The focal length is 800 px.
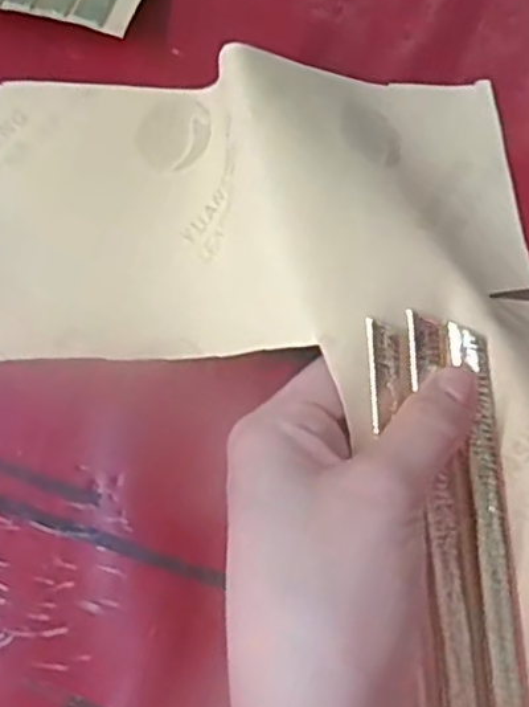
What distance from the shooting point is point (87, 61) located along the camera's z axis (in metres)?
0.273

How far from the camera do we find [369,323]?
0.233m

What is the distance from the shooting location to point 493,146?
0.280 meters

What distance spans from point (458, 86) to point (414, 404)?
13.0 centimetres

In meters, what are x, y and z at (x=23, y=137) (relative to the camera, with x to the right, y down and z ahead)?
(-0.084, -0.076, 0.269)

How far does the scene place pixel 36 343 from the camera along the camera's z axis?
0.861 feet

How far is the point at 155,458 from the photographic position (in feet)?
0.855

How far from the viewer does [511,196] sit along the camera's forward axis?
0.904 feet

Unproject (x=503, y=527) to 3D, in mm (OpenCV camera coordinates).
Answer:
(65, 47, 235)

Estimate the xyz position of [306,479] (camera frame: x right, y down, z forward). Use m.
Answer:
(0.010, 0.030, 0.204)

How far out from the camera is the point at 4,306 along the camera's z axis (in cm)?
26.3

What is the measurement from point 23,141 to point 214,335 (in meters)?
0.097

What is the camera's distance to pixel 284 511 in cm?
19.7

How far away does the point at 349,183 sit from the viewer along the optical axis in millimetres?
247
